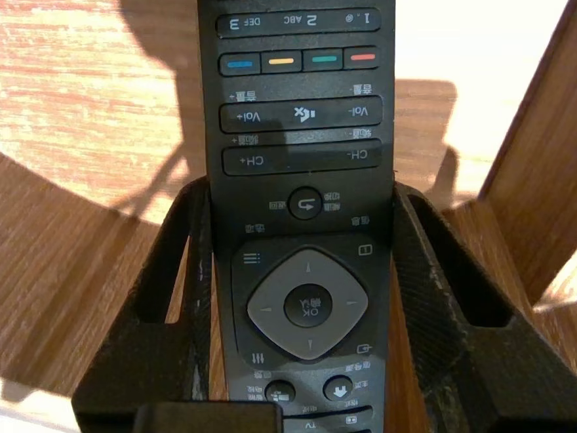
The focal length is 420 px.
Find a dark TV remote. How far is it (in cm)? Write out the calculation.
Position in the image: (298, 17)
Endpoints: (212, 196), (391, 196)
Size in the image = 391 - 212 = 179 px
True size ≈ 4.5 cm
Distance from the camera = focal length * true size / size in the image = 420 * 4.5 / 179 = 10.6 cm
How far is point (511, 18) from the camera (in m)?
0.142
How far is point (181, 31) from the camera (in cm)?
16.5
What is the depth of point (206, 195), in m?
0.104
